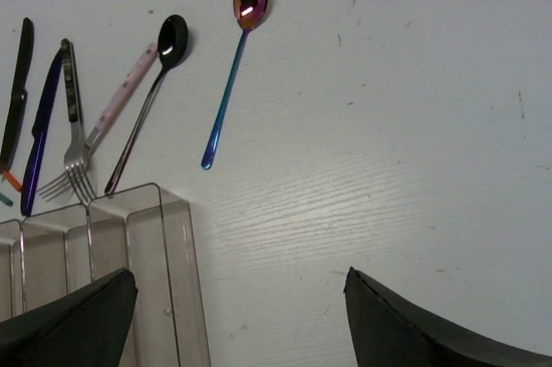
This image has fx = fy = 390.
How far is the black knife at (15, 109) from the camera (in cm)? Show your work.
Physical size ≈ 19.8 cm
Edges: (5, 170), (31, 21)
Size in the image = sqrt((31 - 5)^2 + (170 - 21)^2) = 151 px
Distance = focal length * physical size / size in the image = 390 * 19.8 / 151 = 51.1 cm
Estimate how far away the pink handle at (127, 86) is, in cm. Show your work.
Physical size ≈ 11.5 cm
Edges: (98, 130), (156, 45)
Size in the image = sqrt((156 - 98)^2 + (130 - 45)^2) = 103 px
Distance = focal length * physical size / size in the image = 390 * 11.5 / 103 = 43.5 cm
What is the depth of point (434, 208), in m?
0.336
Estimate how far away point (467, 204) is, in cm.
32.8
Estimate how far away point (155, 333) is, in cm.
39.4
